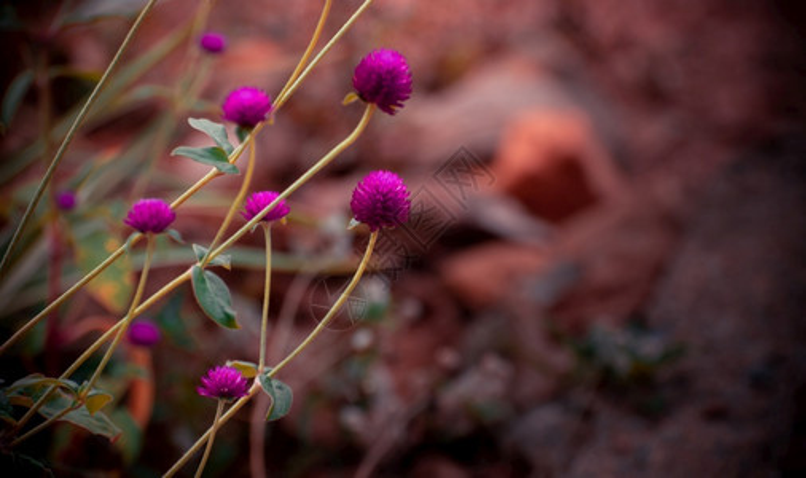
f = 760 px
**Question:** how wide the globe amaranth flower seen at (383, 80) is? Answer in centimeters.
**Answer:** That'd be about 2.0 cm.

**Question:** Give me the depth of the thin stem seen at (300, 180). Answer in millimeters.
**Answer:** Estimated at 262 mm.

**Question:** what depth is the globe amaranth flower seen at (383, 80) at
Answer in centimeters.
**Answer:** Roughly 26.7 cm from the viewpoint.

